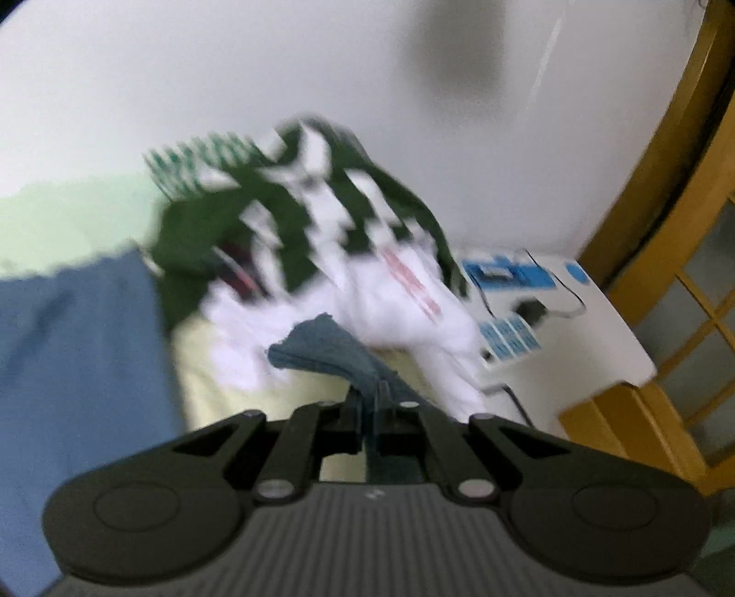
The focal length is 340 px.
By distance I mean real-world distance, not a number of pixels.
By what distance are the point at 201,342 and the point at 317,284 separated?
11.6 centimetres

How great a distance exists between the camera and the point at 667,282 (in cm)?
86.8

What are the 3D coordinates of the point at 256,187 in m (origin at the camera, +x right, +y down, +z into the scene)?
(-0.110, -0.105, 0.281)

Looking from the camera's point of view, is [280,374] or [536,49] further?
[536,49]

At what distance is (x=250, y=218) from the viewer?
269 millimetres

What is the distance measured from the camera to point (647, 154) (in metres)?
0.772

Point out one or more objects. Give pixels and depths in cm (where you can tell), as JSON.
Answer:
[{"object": "pale bed sheet", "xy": [221, 381], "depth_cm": 25.1}, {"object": "blue garment", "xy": [78, 349]}]

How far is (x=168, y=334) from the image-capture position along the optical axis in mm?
262

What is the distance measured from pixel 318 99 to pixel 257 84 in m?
0.097

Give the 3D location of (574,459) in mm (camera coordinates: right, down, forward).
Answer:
(45, 35, 63)

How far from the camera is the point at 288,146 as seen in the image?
1.036 feet

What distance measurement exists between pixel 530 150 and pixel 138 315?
0.764 meters

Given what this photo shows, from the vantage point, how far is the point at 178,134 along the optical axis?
1.277 ft

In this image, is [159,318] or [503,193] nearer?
[159,318]

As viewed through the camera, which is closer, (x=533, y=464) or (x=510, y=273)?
(x=533, y=464)

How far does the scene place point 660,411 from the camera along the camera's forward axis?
89.6cm

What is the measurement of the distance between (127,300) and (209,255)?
10.2cm

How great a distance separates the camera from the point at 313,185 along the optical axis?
29.5 cm
